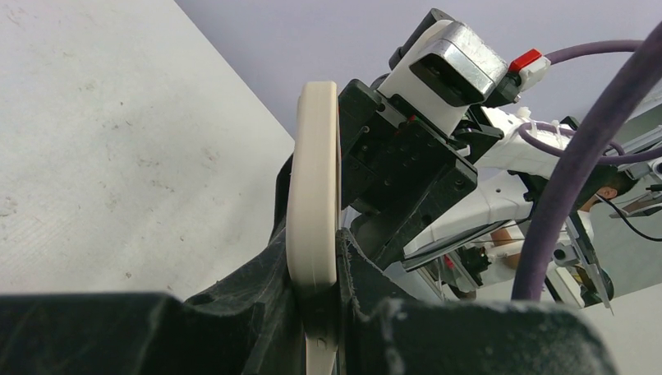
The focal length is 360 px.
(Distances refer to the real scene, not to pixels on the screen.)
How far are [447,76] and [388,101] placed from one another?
0.043 metres

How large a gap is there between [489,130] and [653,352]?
2.230 metres

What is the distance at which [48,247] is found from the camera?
291 millimetres

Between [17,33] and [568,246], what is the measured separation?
1046 millimetres

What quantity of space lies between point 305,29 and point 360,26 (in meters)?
0.109

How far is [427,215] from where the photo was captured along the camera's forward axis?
24.3cm

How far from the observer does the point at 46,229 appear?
0.975 ft

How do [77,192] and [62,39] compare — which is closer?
[77,192]

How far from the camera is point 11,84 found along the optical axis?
338 millimetres

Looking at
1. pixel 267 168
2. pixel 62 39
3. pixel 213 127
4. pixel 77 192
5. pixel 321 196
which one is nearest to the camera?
pixel 321 196

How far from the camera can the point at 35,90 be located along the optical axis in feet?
1.157

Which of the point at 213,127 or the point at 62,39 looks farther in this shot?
the point at 213,127

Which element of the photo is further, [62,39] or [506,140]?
[62,39]

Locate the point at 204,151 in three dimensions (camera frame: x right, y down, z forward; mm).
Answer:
(-182, -51, 511)

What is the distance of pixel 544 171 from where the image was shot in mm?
443

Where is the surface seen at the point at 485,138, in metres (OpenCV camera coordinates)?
(0.144, -0.046, 0.332)

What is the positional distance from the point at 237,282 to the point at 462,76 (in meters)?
0.162

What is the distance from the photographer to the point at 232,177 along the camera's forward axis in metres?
0.535

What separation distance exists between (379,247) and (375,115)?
87mm

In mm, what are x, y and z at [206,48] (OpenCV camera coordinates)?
(-234, -260, 669)

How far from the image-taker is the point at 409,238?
0.241m

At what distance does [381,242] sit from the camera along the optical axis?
23.9cm

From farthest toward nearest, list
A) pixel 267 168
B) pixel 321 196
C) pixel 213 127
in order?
pixel 267 168, pixel 213 127, pixel 321 196
